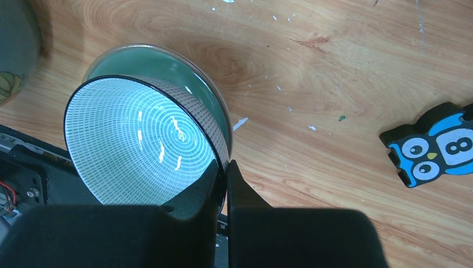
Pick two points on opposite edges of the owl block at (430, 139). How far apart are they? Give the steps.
Physical size: about 5.0 cm
Endpoints: (424, 114), (439, 176)
Size in pixels = sqrt((439 - 424)^2 + (176 - 114)^2) = 64 px
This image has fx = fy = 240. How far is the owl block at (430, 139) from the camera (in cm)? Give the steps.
Distance from the camera = focal length * physical size / size in pixels = 240 * 5.0 / 64 = 18.8 cm
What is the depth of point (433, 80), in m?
0.176
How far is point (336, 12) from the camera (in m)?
0.172
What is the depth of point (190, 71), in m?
0.154
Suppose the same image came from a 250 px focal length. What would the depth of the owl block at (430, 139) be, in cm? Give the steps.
Distance from the camera = focal length * physical size / size in pixels = 250 * 5.0 / 64 = 19.5 cm
